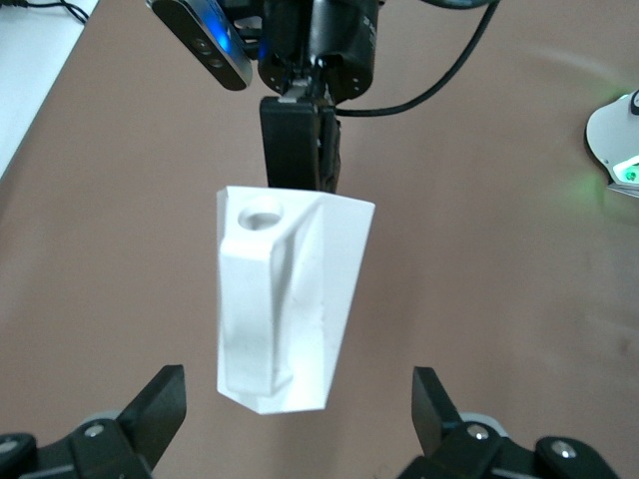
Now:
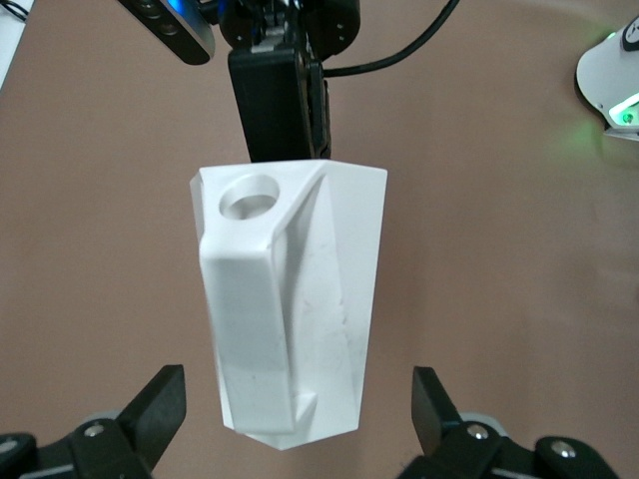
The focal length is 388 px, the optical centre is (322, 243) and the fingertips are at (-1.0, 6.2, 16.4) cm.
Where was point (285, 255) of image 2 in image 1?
[282, 261]
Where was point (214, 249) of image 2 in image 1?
[229, 249]
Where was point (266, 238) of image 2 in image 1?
[269, 245]
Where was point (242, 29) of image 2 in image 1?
[275, 73]
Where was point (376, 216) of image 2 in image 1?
[360, 240]
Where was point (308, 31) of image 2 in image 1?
[328, 82]
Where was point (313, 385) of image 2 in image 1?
[292, 365]
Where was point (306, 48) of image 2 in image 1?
[324, 96]
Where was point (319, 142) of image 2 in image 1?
[326, 172]
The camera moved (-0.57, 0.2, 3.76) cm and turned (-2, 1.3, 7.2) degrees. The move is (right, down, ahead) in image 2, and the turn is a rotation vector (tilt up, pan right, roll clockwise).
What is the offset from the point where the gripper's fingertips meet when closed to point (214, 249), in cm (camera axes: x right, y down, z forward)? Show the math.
Same point in image 1: (229, 249)
Lens distortion: small
Corrected for the turn = (229, 249) rotated by (2, -1.3, -7.2) degrees = (220, 248)
Disparity in x = 220 - 214 = 6 px, too small to triangulate
Estimated depth ≈ 15.0 cm
Right of the camera = (x - centre x) · depth / focal length = (214 - 322) · 15.0 / 388 = -4.2 cm
Down from the camera = (y - centre y) · depth / focal length = (249 - 243) · 15.0 / 388 = 0.2 cm
Offset = (right, down, depth) - fingertips = (-4.2, 0.2, 15.0) - (-1.0, 6.2, 16.4) = (-3.2, -6.0, -1.4) cm
Is that point where the fingertips would close? no
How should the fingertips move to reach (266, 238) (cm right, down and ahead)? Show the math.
Same point in image 1: (269, 245)
Lens distortion: small
Corrected for the turn = (269, 245) rotated by (2, -1.3, -7.2) degrees = (260, 239)
Disparity in x = 260 - 266 = -6 px, too small to triangulate
Estimated depth ≈ 15.1 cm
Right of the camera = (x - centre x) · depth / focal length = (266 - 322) · 15.1 / 388 = -2.2 cm
Down from the camera = (y - centre y) · depth / focal length = (238 - 243) · 15.1 / 388 = -0.2 cm
Offset = (right, down, depth) - fingertips = (-2.2, -0.2, 15.1) - (-1.0, 6.2, 16.4) = (-1.2, -6.4, -1.3) cm
Is that point where the fingertips would close? no
